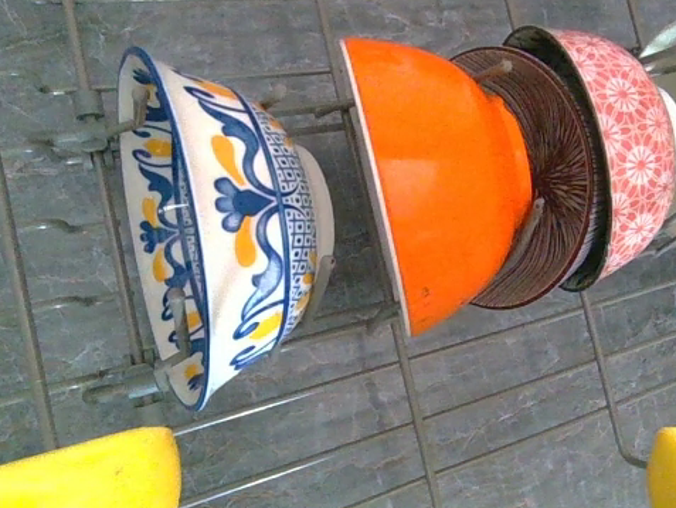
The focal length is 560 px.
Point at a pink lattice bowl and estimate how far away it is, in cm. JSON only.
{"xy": [621, 145], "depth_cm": 19.1}
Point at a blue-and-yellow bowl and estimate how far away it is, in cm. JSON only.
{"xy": [226, 224], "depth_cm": 14.7}
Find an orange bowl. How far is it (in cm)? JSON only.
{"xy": [444, 182], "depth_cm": 17.6}
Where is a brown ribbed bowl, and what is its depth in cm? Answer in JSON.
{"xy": [543, 182], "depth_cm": 20.8}
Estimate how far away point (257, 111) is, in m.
0.175
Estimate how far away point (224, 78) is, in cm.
28.3
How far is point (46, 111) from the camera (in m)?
0.251
